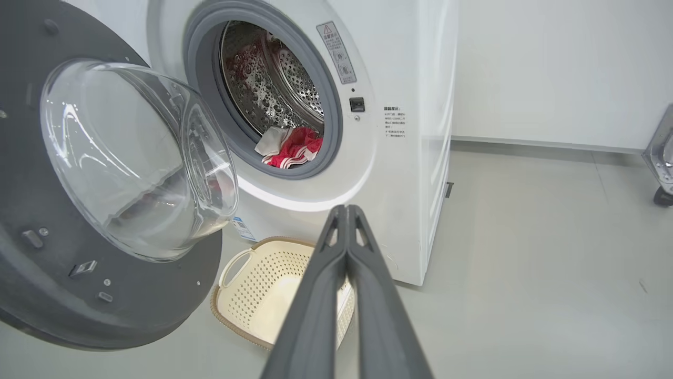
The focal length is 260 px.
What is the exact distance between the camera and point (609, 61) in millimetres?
652

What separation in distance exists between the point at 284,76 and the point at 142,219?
537 millimetres

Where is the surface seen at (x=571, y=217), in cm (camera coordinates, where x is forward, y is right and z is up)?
(72.8, 67.9, -3.0)

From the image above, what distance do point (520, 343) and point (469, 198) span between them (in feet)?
1.517

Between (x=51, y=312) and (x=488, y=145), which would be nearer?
(x=51, y=312)

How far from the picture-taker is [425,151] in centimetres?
38.4

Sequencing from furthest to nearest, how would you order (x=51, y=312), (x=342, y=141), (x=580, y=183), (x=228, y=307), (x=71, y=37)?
(x=580, y=183), (x=228, y=307), (x=342, y=141), (x=71, y=37), (x=51, y=312)

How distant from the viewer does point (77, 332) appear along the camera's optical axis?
0.226 metres

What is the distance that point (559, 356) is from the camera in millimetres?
493

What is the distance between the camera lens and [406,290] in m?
0.659

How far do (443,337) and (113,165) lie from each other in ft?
2.099

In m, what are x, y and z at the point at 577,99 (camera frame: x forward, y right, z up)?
(0.745, 0.716, 0.319)

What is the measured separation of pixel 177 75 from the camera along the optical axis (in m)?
0.497

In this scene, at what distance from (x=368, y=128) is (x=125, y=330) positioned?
389 millimetres

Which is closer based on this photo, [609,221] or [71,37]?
[71,37]

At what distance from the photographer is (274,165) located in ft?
1.869

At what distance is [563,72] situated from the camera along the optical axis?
714 mm

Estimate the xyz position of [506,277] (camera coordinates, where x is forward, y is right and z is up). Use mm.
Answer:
(636, 424, -172)

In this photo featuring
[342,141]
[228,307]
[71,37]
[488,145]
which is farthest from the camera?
[488,145]

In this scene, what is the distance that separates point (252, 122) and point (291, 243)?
0.307 meters

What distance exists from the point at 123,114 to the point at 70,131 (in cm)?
6.1

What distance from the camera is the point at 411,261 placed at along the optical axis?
0.570 m

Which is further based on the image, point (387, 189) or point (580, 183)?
point (580, 183)
